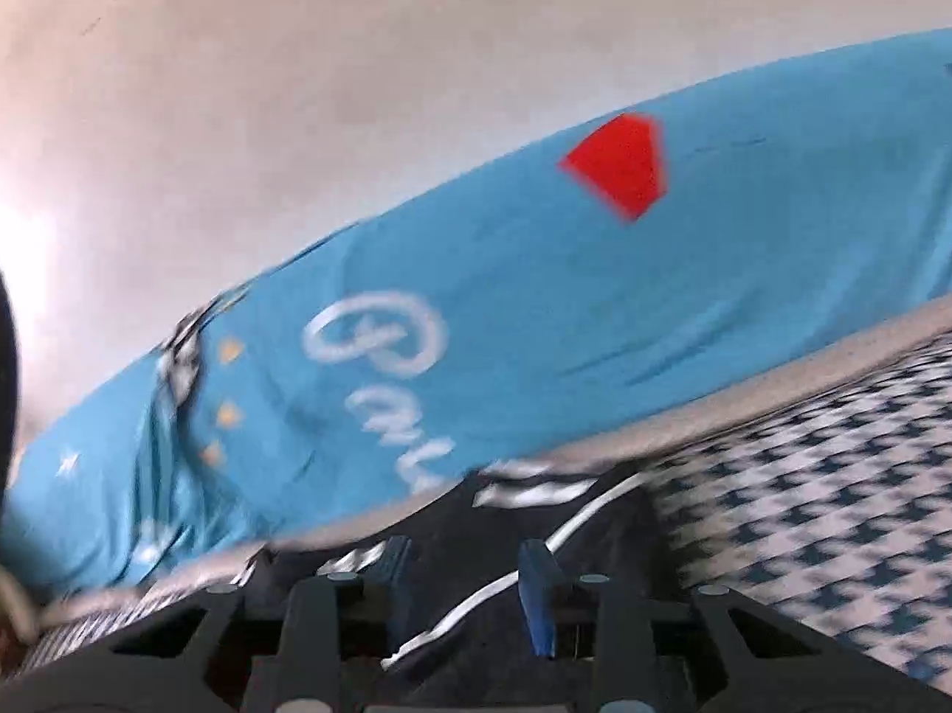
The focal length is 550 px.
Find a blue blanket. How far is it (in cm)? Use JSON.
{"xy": [530, 305], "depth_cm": 29.7}
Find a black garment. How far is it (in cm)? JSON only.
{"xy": [465, 538], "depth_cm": 27.3}
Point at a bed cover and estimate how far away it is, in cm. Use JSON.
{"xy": [883, 509], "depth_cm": 17.4}
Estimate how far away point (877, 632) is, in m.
0.14
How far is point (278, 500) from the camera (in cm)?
36.8
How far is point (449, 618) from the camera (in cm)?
23.9
